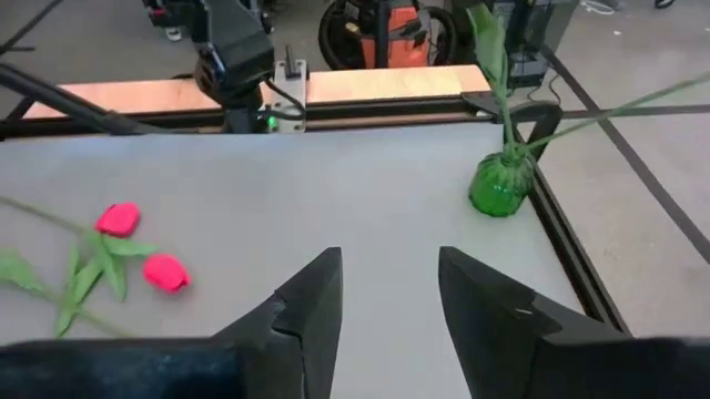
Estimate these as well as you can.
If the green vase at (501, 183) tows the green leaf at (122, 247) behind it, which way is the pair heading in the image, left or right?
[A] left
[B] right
[B] right
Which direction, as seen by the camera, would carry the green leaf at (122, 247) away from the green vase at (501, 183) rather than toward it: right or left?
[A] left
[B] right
[A] left
